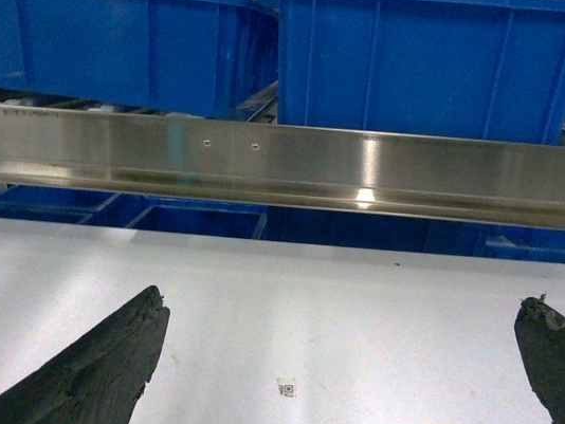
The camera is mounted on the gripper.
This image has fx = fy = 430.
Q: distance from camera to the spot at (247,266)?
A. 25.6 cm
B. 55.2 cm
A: B. 55.2 cm
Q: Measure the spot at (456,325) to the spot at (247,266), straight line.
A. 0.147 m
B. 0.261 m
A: B. 0.261 m
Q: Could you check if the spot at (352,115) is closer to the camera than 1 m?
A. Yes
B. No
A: A. Yes
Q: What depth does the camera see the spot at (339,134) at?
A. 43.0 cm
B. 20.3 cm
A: A. 43.0 cm
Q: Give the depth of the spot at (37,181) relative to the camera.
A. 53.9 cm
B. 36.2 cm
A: A. 53.9 cm
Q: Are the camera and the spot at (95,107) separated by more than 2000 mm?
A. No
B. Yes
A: A. No
